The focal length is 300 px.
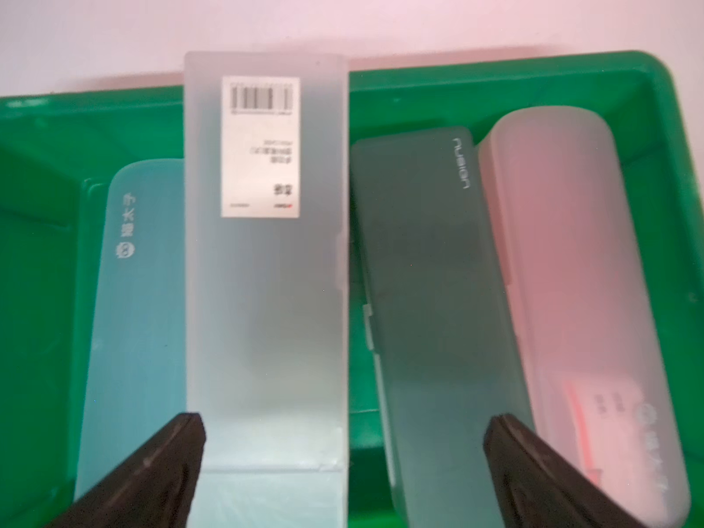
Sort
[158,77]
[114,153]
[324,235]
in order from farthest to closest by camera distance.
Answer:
1. [158,77]
2. [114,153]
3. [324,235]

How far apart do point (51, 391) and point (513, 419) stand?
0.252 meters

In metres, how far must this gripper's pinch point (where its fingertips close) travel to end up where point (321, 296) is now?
0.060

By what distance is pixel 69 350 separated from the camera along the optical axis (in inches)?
7.52

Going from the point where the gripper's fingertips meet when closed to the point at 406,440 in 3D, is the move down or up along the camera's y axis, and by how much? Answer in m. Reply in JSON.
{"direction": "down", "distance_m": 0.031}

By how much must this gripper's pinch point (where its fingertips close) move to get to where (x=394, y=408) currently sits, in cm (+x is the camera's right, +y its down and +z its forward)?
(2.0, 1.7, 5.4)

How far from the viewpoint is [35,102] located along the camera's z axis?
0.499 feet

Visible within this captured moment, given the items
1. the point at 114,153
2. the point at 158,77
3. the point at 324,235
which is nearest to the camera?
the point at 324,235

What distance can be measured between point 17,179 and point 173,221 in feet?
0.291

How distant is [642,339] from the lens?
153mm

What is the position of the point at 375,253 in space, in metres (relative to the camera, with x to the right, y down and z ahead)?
(0.013, -0.006, 0.161)

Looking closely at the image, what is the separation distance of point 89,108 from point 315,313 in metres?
0.152

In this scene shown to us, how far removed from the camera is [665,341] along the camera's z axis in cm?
15.5

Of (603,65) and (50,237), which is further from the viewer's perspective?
(50,237)

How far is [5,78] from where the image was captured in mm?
221

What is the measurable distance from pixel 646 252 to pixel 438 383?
0.136 meters

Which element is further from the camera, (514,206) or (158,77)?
(158,77)

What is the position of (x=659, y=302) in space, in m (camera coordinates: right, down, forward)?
(0.165, 0.019, 0.157)

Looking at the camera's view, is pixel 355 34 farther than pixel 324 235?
Yes

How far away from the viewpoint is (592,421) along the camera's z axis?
0.484 ft

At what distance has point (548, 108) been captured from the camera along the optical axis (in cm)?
17.3

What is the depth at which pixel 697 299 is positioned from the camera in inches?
5.57

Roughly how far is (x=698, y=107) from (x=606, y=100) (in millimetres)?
138

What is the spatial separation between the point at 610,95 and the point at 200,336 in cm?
25.2

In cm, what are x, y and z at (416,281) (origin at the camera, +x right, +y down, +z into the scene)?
(3.5, 0.9, 15.8)

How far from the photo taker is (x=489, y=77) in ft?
0.509

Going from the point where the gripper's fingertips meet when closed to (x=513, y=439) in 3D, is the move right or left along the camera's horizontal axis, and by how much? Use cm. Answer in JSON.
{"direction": "right", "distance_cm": 4.5}
